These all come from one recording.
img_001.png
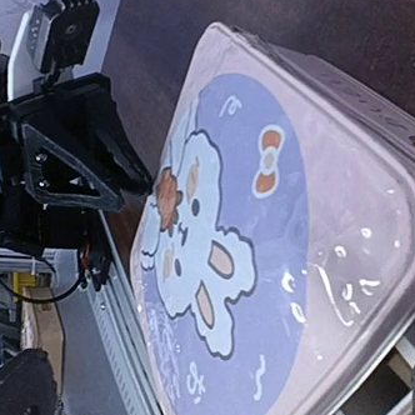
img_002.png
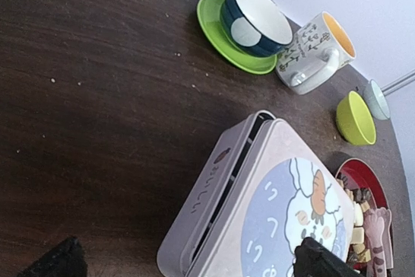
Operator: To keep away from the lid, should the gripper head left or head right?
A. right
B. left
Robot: B. left
